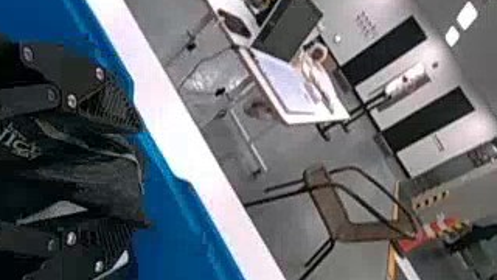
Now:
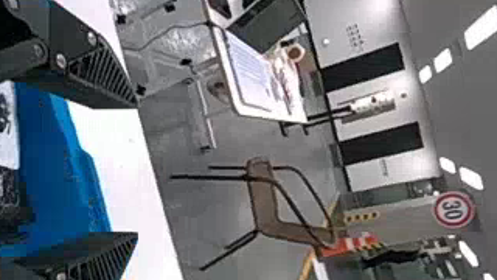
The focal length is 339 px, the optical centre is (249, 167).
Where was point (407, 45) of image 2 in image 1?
[423, 14]
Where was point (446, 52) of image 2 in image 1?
[468, 6]
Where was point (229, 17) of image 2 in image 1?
[249, 36]
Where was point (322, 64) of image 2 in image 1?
[340, 61]
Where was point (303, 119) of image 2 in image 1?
[345, 114]
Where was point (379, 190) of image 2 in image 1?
[440, 168]
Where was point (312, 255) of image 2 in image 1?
[393, 252]
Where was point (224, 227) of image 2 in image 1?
[297, 246]
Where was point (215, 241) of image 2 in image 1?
[292, 262]
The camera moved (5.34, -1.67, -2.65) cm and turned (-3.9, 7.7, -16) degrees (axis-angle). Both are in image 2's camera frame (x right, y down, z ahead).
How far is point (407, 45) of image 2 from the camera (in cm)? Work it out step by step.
Match in image 1: (423, 14)
Lens distortion: small
With the camera's turn undone = (423, 14) rotated by (3.9, -7.7, 16) degrees = (409, 43)
Parallax in x = 409 - 407 = 2 px, too small to triangulate
Estimated depth: about 807.8 cm
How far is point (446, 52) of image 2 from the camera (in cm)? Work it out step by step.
Match in image 1: (468, 6)
Lens distortion: small
With the camera's turn undone = (468, 6) rotated by (3.9, -7.7, 16) degrees = (449, 49)
Parallax in x = 449 - 446 = 3 px, too small to triangulate
Estimated depth: about 599.2 cm
